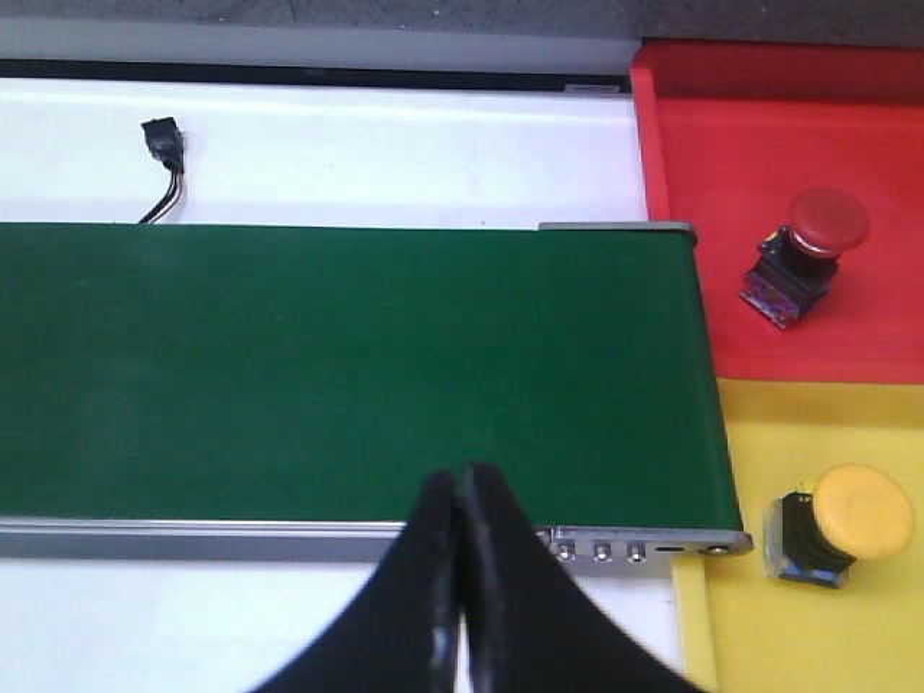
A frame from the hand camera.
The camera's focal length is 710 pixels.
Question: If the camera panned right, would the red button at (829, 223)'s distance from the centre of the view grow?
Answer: no

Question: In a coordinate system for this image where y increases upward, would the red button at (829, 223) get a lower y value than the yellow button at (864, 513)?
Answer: no

